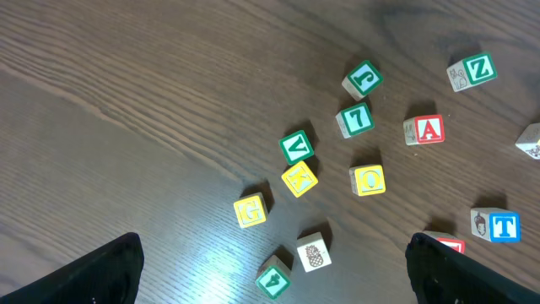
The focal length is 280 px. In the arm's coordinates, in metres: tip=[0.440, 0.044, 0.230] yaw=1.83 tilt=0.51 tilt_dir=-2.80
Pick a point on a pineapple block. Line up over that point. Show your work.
Pineapple block: pixel (312, 249)
Spot straight below the gripper: (278, 190)
Error right in the image ≈ 0.038 m
Error up in the image ≈ -0.061 m
Image right, in the arm's axes = (cos(yaw), sin(yaw)) = (cos(1.83), sin(1.83)) = (-0.256, 0.967)
Image up, in the arm's axes = (-sin(yaw), cos(yaw)) = (-0.967, -0.256)
Move = error right × image right + error up × image up = 0.038 × (-0.256, 0.967) + (-0.061) × (-0.967, -0.256) = (0.049, 0.052) m
New position = tip + move = (0.440, 0.044) + (0.049, 0.052) = (0.489, 0.096) m
Distance to move = √(0.049² + 0.052²) = 0.071 m
Lined up before moving (within 0.02 m)? 0.071 ≥ 0.02, so no
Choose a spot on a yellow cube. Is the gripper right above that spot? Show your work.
Yellow cube: pixel (299, 177)
Spot straight below the gripper: (278, 190)
Error right in the image ≈ 0.022 m
Error up in the image ≈ 0.017 m
Image right, in the arm's axes = (cos(yaw), sin(yaw)) = (cos(1.83), sin(1.83)) = (-0.256, 0.967)
Image up, in the arm's axes = (-sin(yaw), cos(yaw)) = (-0.967, -0.256)
Move = error right × image right + error up × image up = 0.022 × (-0.256, 0.967) + 0.017 × (-0.967, -0.256) = (-0.022, 0.017) m
New position = tip + move = (0.440, 0.044) + (-0.022, 0.017) = (0.418, 0.061) m
Distance to move = √((-0.022)² + 0.017²) = 0.028 m
Lined up (within 0.02 m)? 0.028 ≥ 0.02, so no
